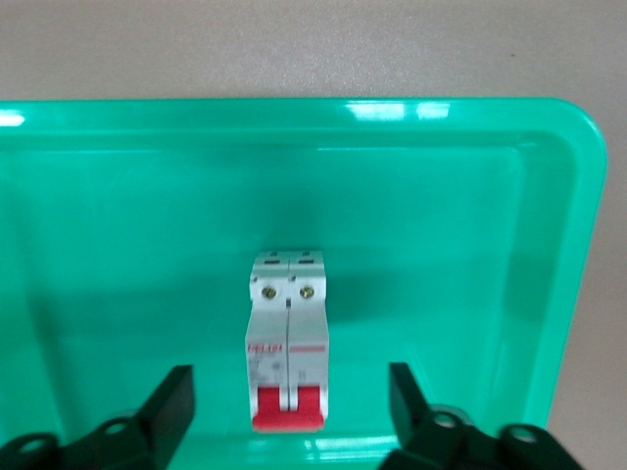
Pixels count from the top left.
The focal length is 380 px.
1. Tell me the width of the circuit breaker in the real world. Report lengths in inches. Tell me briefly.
The circuit breaker has a width of 1.4 inches.
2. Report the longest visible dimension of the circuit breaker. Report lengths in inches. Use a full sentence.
The real-world length of the circuit breaker comes to approximately 3.5 inches.
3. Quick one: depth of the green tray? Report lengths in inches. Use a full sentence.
The green tray lies at roughly 6.6 inches from the camera.
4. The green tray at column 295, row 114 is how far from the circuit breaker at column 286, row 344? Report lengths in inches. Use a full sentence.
Between the circuit breaker and the green tray, the distance is 3.9 inches.
